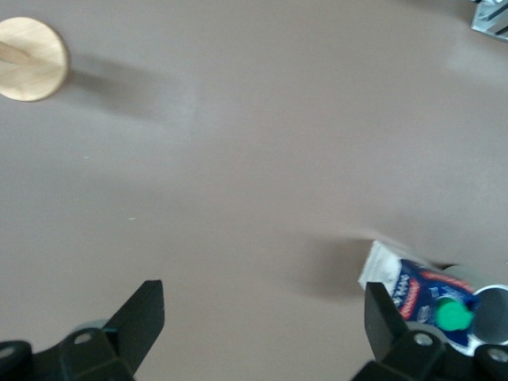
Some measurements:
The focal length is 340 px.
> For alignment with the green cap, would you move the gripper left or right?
right
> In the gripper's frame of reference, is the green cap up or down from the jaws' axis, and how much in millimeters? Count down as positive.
91
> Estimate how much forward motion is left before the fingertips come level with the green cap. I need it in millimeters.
157
